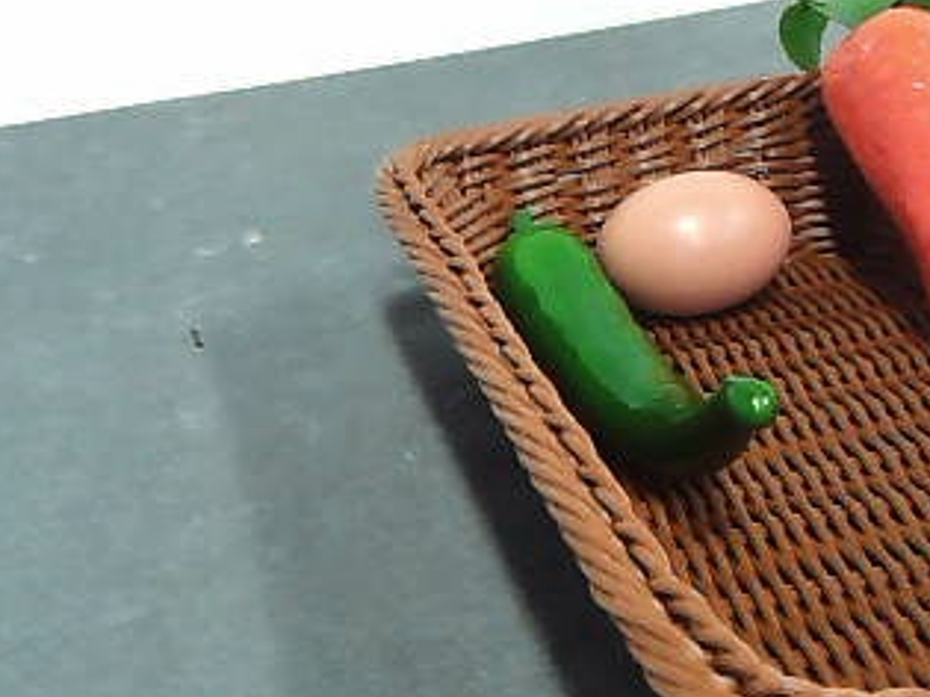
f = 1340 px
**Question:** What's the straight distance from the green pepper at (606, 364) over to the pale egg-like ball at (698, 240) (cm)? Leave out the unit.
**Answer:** 7.3

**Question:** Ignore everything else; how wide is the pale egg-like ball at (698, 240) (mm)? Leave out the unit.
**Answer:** 58

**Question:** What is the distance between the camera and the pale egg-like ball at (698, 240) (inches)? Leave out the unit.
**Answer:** 16.0

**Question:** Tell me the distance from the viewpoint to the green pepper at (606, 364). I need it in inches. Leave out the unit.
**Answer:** 14.1

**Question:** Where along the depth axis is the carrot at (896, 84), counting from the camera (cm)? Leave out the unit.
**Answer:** 40.7

